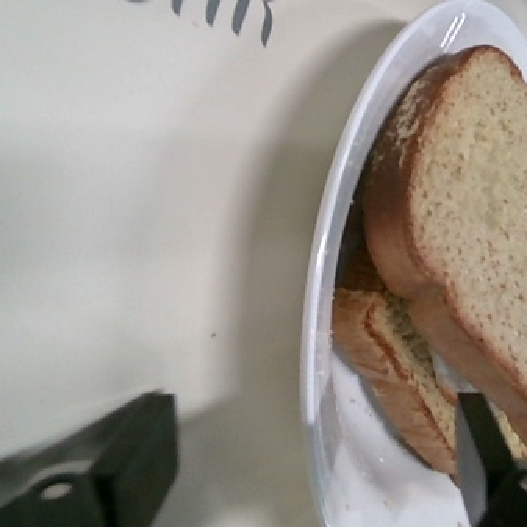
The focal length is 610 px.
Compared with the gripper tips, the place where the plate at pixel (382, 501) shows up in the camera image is lower.
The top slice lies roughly 79mm from the fingertips.
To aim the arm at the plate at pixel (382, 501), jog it 20mm right and 51mm down.
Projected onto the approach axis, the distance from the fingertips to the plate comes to 42mm.
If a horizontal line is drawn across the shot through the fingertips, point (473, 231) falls above it.
